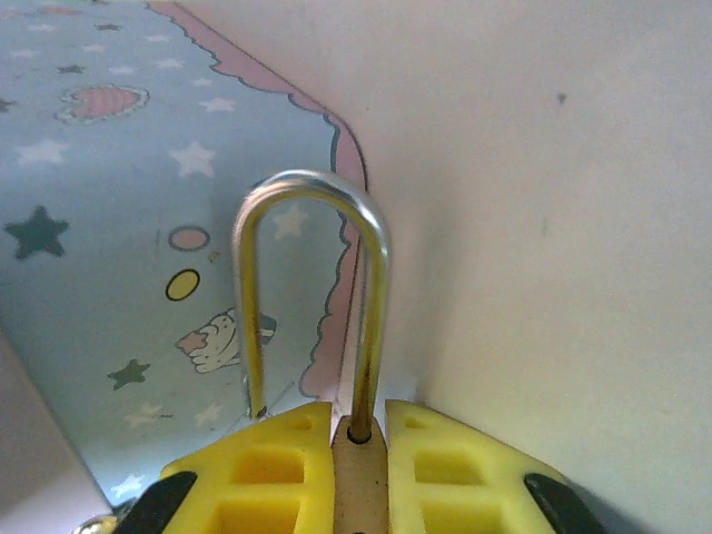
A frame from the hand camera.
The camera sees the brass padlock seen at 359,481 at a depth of 72 mm.
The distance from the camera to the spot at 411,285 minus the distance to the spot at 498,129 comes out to 26 mm.
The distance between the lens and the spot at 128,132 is 64 mm.
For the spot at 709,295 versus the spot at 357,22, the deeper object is the spot at 357,22.
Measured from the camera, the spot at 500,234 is 60 mm away.
